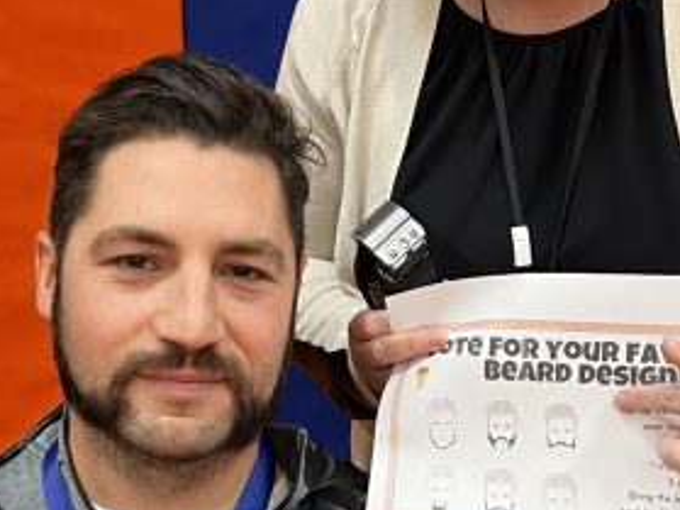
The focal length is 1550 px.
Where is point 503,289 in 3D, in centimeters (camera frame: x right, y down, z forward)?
(14, 3, 130)

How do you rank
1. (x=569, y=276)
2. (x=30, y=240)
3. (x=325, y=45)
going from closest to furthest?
(x=569, y=276)
(x=325, y=45)
(x=30, y=240)

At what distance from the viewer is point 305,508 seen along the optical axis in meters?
1.37

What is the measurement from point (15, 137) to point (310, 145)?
3.62 feet

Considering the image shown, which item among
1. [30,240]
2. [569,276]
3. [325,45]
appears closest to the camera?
[569,276]

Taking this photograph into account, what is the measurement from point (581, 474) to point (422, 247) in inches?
9.3

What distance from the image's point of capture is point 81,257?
4.45 ft

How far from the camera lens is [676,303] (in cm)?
125

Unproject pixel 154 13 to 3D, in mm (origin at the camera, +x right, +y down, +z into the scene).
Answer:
(-291, -379, 2471)

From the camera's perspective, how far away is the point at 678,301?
4.10ft

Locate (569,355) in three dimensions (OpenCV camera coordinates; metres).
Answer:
(0.19, 0.08, 1.29)

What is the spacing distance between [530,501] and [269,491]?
0.92 ft

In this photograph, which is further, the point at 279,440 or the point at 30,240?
the point at 30,240

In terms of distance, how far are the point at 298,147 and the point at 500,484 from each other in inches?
14.6

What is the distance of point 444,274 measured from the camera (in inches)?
55.3

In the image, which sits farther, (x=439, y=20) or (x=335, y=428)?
(x=335, y=428)

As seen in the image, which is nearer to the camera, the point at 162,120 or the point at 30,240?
the point at 162,120

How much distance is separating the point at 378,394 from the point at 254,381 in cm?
14

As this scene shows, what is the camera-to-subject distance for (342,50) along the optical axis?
1.50m

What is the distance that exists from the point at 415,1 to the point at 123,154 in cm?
31

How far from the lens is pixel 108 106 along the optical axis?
55.6 inches

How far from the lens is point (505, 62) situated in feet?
4.66

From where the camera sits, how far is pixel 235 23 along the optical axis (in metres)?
2.48
